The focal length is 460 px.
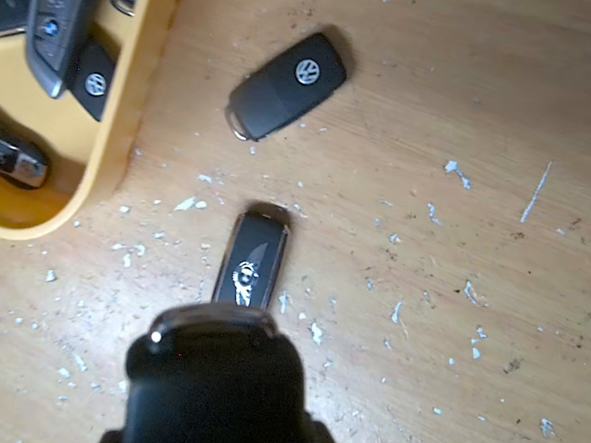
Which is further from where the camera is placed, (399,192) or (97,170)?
(399,192)

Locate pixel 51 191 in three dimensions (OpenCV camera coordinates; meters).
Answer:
(-0.160, -0.018, 0.276)

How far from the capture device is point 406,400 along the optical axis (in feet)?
0.927

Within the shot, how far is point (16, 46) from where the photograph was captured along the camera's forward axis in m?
0.273

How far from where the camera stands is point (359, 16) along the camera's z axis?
26.6cm

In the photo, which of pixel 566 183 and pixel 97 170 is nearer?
pixel 97 170

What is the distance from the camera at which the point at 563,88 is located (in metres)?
0.266

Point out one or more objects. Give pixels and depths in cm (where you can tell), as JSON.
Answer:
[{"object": "car key", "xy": [214, 389]}, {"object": "table", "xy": [529, 280], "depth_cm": 27.5}, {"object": "round-badge key", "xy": [288, 86], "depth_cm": 25.4}, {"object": "winged-badge key", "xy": [251, 264], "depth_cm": 26.1}]

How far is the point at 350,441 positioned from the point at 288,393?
0.234m

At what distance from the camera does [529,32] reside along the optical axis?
264mm

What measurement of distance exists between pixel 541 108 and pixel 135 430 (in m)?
0.261

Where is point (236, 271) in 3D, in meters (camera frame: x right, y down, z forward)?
(-0.035, 0.026, 0.262)

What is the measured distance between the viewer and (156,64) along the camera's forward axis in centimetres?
26.5

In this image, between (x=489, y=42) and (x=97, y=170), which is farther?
(x=489, y=42)

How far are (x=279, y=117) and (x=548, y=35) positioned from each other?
14.0 cm

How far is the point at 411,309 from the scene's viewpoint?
27.8 cm

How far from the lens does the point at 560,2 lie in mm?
262

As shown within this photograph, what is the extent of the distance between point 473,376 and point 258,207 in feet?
0.468
